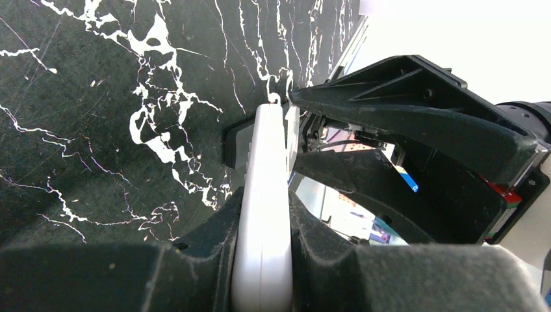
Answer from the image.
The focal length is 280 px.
Q1. How far back from the lens is point (226, 134)?
A1. 0.254 m

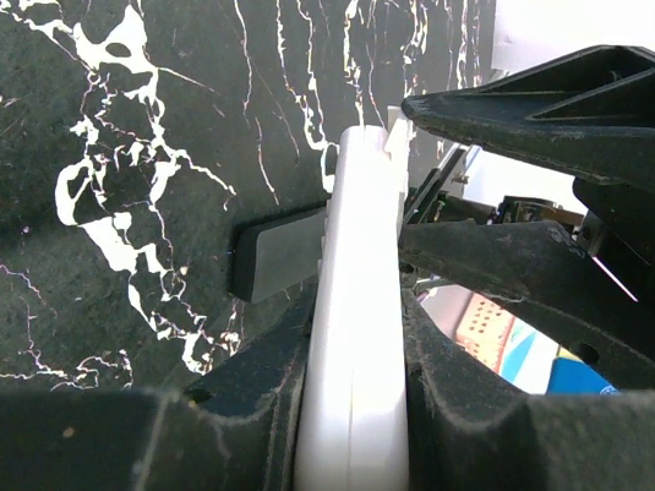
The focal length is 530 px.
Q2. How far back from the lens is point (473, 10)?
A2. 0.507 m

